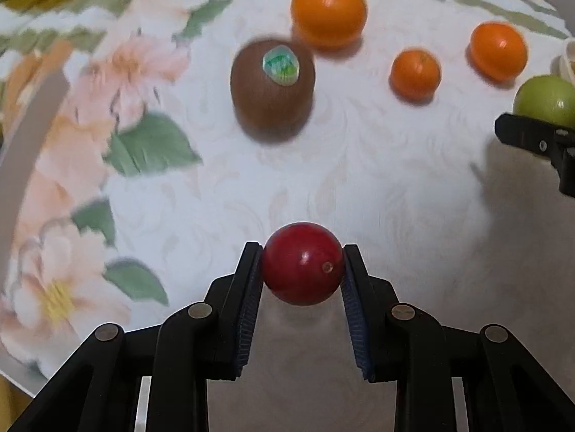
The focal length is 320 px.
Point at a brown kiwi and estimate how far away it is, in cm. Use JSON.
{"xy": [271, 109], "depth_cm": 17.1}
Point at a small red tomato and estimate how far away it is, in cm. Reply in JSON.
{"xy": [303, 257], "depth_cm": 10.0}
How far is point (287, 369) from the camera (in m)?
0.14
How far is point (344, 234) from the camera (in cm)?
17.2
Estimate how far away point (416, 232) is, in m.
0.18
